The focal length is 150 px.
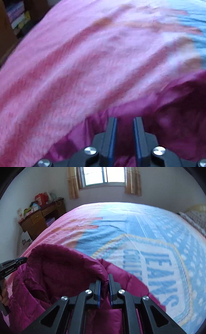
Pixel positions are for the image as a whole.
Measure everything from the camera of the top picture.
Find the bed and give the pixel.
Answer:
[79, 63]

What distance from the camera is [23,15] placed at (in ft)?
4.303

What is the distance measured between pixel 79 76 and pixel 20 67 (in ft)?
0.362

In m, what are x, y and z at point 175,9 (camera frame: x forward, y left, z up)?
(0.359, -0.200, 0.215)

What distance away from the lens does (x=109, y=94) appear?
0.596 ft

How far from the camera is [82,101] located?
0.583 feet

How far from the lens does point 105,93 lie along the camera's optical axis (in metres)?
0.183

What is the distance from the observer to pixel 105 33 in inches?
10.58

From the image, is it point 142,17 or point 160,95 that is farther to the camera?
point 142,17

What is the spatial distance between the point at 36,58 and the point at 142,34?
19.3cm

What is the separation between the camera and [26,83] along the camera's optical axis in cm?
20.0

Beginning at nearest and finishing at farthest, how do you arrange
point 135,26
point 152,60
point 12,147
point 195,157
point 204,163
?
point 204,163 → point 195,157 → point 12,147 → point 152,60 → point 135,26

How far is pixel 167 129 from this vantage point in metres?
0.134

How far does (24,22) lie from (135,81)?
5.182ft

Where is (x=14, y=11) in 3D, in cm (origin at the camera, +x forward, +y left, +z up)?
(115.0, 86.6, 67.3)

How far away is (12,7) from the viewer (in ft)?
3.746

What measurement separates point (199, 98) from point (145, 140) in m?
0.091

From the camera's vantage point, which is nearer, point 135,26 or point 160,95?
point 160,95
